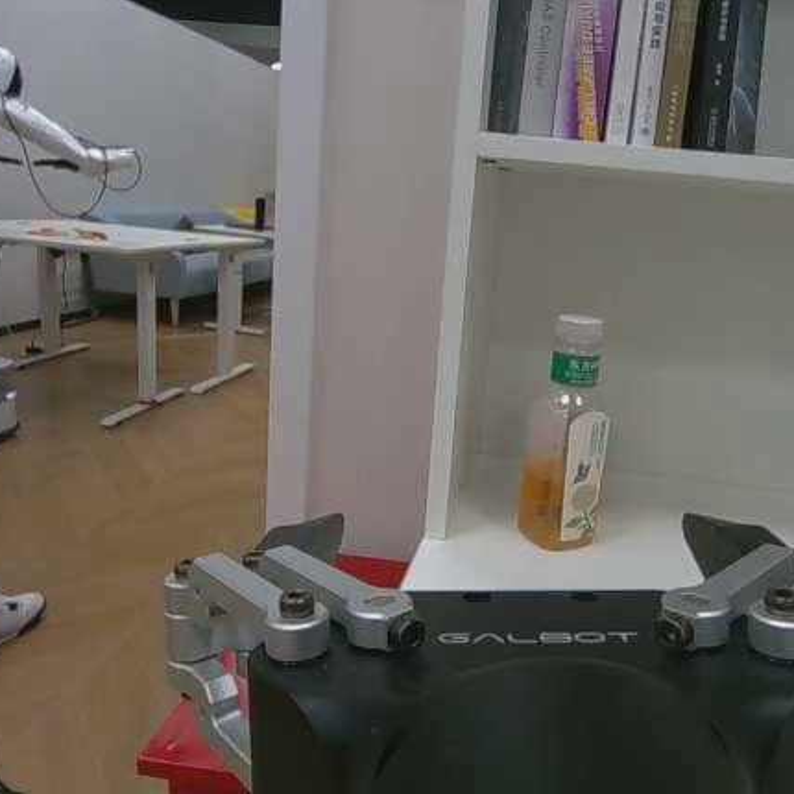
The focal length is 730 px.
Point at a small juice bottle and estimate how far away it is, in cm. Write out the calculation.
Location: (567, 423)
Endpoints: (555, 550), (581, 317)
Apparent span = sqrt((581 - 555)^2 + (550 - 317)^2) = 234 px
Real span ≈ 20.4 cm
Depth = focal length * real span / apparent span = 730 * 20.4 / 234 = 63.6 cm
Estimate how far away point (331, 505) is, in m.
0.92
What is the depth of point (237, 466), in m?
2.74
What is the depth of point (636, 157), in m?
0.55
